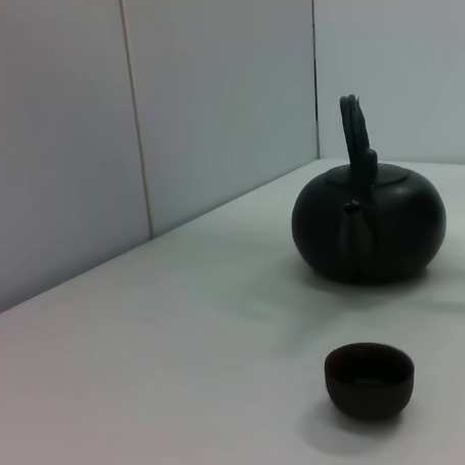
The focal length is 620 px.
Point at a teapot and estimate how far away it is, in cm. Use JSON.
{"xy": [369, 225], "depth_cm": 48.3}
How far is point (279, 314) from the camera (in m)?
0.496
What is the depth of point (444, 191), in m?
0.786
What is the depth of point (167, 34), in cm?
68.3
